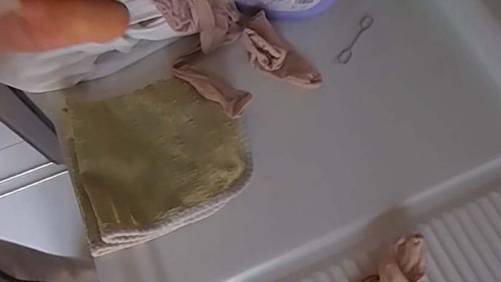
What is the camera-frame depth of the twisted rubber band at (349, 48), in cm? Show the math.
Edge pixels: (370, 15), (339, 64)
Physical size parallel to the image plane ≈ 7.1 cm
Apparent size = √((370 - 339)² + (64 - 15)²) = 58 px
Focal length ≈ 420 px
Distance = focal length · physical size / apparent size = 420 · 7.1 / 58 = 51.4 cm
